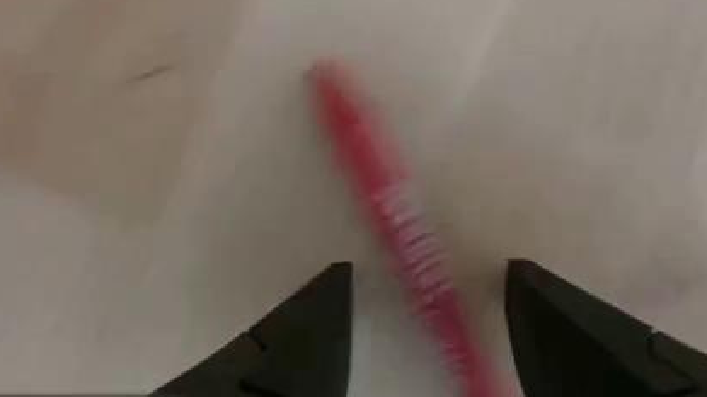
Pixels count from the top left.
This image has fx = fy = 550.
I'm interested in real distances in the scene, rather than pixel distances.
The spot at pixel column 281, row 53 and the spot at pixel column 552, row 174 sit about 6 cm from each other.
The direct distance between the spot at pixel column 24, row 363 and the spot at pixel column 569, row 198 works out to 11 cm.
As the crow flies, the spot at pixel column 542, row 57 to the spot at pixel column 634, row 87 is 2 cm.
The range from the camera to the spot at pixel column 634, row 87 is 10 cm.
In this image, the depth of the spot at pixel column 552, row 174 is roughly 11 cm.
In this image, the depth of the spot at pixel column 542, row 57 is roughly 10 cm.
